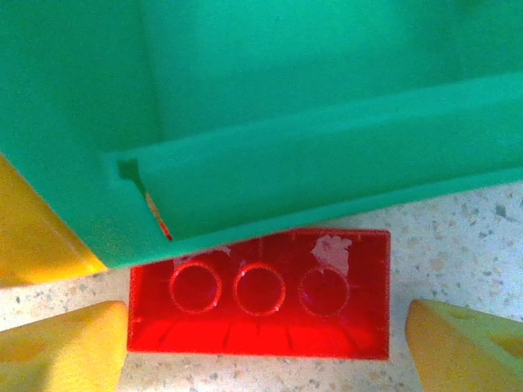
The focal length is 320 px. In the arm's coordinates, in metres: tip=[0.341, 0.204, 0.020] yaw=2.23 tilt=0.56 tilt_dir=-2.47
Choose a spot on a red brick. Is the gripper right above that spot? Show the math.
Red brick: at (257, 302)
Spot straight below the gripper: (267, 318)
Gap right in the picture ≈ -0.002 m
Gap up in the picture ≈ 0.007 m
Picture right, in the arm's axes = (cos(yaw), sin(yaw)) = (cos(2.23), sin(2.23)) = (-0.612, 0.790)
Picture up, in the arm's axes = (-sin(yaw), cos(yaw)) = (-0.790, -0.612)
Move = gap right · picture right + gap up · picture up = -0.002 · (-0.612, 0.790) + 0.007 · (-0.790, -0.612) = (-0.004, -0.006) m
Target = tip + move = (0.341, 0.204) + (-0.004, -0.006) = (0.337, 0.198) m
Length of the move = √((-0.004)² + (-0.006)²) = 0.007 m
Lined up (within 0.02 m)? 0.007 < 0.02, so yes
